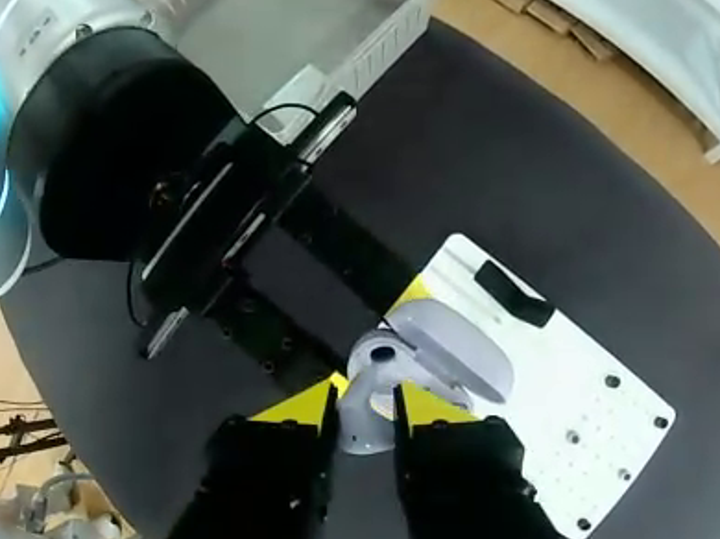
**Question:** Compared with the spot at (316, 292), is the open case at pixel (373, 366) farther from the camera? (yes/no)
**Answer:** no

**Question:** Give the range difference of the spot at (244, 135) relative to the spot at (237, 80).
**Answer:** -10 in

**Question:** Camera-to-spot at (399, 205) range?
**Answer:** 13 in

